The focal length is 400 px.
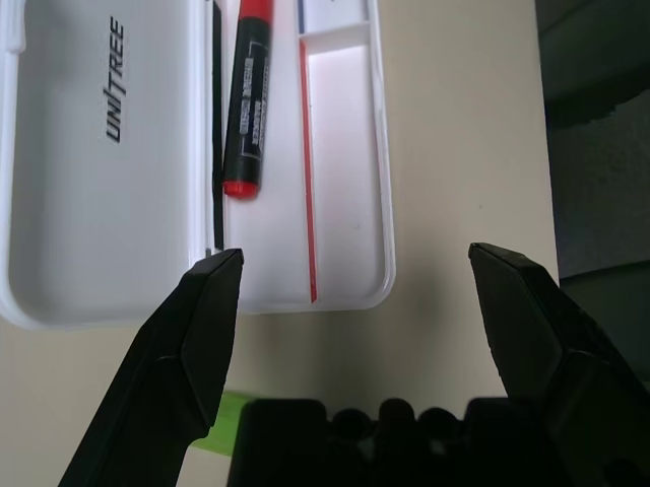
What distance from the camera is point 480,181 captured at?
7.08 inches

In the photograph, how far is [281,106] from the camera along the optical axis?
203mm

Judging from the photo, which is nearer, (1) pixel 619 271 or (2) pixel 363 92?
(2) pixel 363 92

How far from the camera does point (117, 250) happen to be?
0.15 metres

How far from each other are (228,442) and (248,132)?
0.482ft

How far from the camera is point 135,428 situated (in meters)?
0.07

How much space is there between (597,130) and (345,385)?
869 millimetres

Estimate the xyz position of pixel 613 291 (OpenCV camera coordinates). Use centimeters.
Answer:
(22.3, 3.6, 30.8)

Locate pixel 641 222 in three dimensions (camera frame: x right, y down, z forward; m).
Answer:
(0.601, -0.043, 0.757)

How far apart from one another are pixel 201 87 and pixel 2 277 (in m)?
0.13

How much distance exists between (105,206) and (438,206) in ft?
0.46

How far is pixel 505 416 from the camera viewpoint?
0.06 meters

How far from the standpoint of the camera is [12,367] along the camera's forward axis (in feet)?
0.71

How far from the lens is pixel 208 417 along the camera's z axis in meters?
0.09

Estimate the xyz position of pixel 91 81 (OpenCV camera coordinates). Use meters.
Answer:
(-0.089, -0.063, 0.152)

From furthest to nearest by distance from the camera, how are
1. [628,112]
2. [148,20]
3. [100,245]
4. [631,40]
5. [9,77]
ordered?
[628,112], [631,40], [148,20], [100,245], [9,77]

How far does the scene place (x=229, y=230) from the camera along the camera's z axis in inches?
7.79

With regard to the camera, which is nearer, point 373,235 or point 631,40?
point 373,235

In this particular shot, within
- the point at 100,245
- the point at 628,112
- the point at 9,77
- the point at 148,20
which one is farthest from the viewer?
the point at 628,112

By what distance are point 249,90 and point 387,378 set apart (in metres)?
0.15

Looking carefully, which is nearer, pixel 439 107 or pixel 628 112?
pixel 439 107

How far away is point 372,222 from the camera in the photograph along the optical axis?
7.33 inches

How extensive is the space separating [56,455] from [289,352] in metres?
0.14
